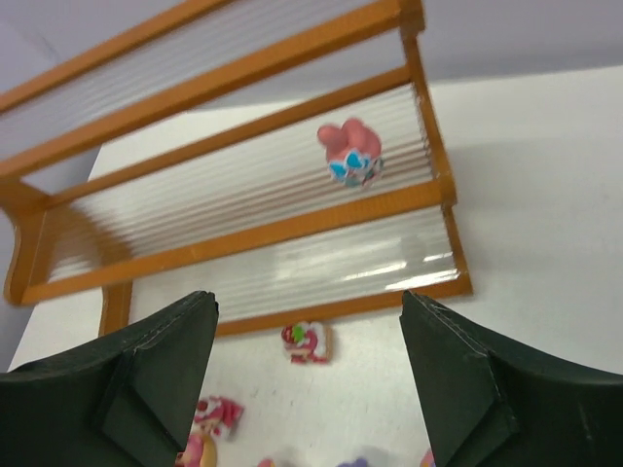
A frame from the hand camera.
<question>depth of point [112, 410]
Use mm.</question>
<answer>~71 millimeters.</answer>
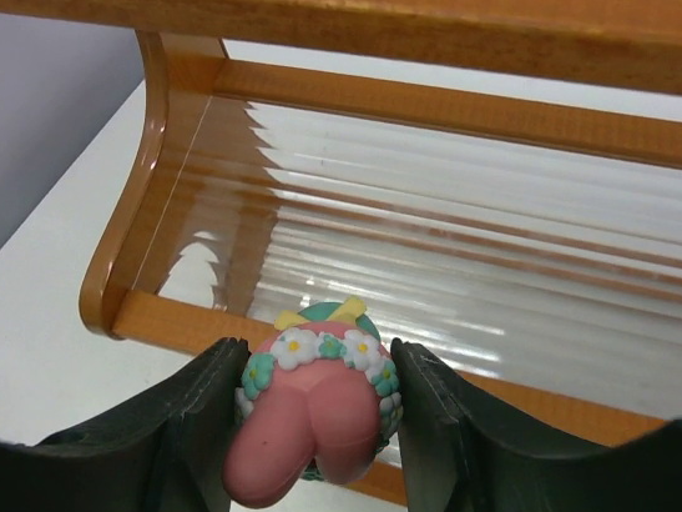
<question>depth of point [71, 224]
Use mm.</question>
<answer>~403 millimeters.</answer>
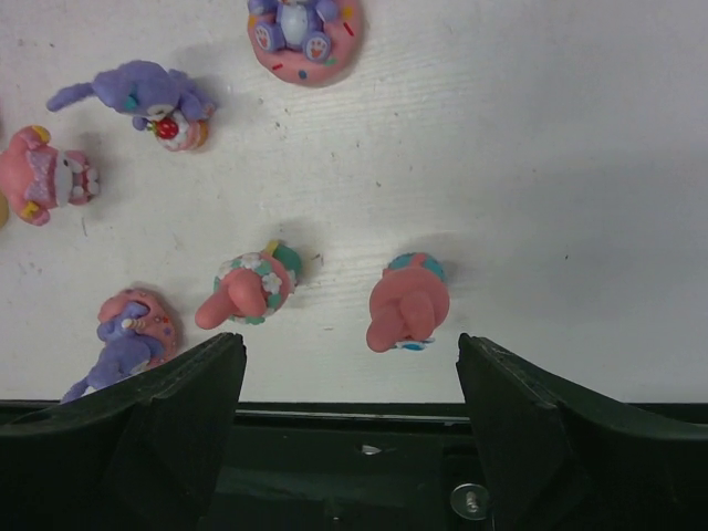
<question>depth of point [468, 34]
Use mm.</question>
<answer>~228 millimeters.</answer>
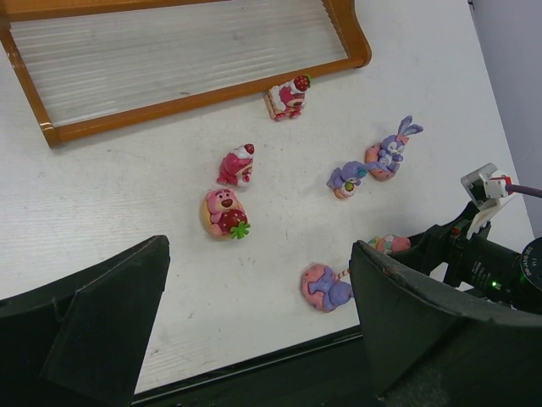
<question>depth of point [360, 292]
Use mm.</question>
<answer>~131 millimeters.</answer>
